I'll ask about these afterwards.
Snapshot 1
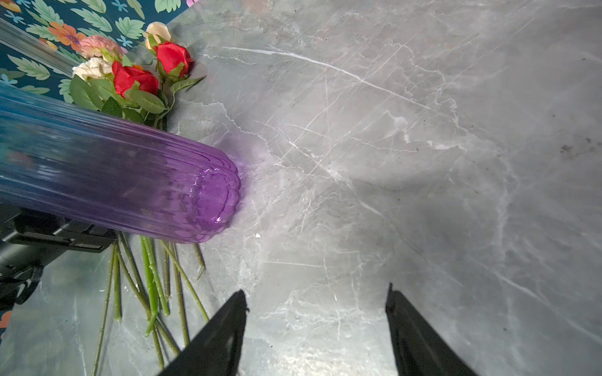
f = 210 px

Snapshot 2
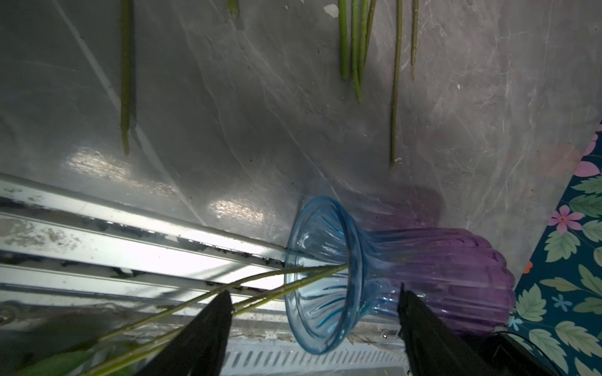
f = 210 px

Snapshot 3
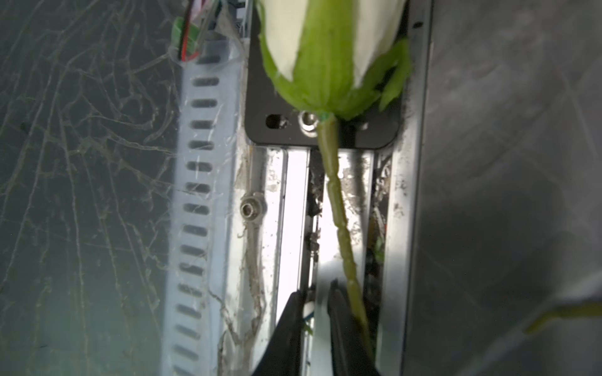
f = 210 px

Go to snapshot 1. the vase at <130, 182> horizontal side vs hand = Left.
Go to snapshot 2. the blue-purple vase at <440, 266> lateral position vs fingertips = Right 11.3 cm.
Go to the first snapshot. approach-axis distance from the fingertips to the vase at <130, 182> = 8.6 cm.
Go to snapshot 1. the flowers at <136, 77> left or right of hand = Left.
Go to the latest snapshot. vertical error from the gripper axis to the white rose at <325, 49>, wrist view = Up 9.2 cm.
